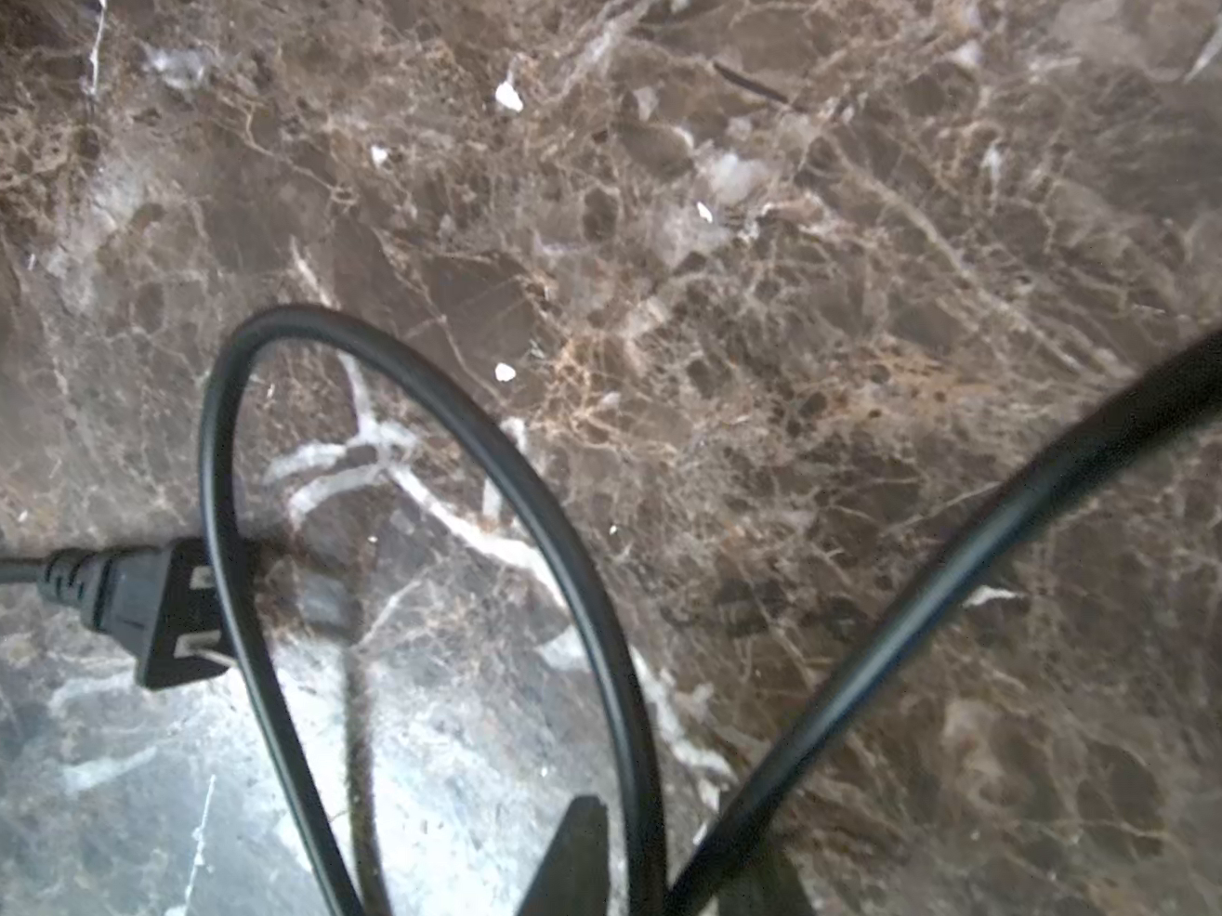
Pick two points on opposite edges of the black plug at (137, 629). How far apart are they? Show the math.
Real size ≈ 2.8 cm
Edges: (119, 548), (151, 688)
Size in the image = √((151 − 119)² + (688 − 548)²) = 144 px
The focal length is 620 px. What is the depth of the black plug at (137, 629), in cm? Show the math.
Depth = focal length × real size ÷ size in the image = 620 × 2.8 ÷ 144 = 12.1 cm
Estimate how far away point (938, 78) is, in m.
0.13
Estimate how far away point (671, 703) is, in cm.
12.3
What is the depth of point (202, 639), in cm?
12.4
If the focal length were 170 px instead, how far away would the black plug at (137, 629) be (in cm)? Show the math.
Depth = focal length × real size ÷ size in the image = 170 × 2.8 ÷ 144 = 3.3 cm
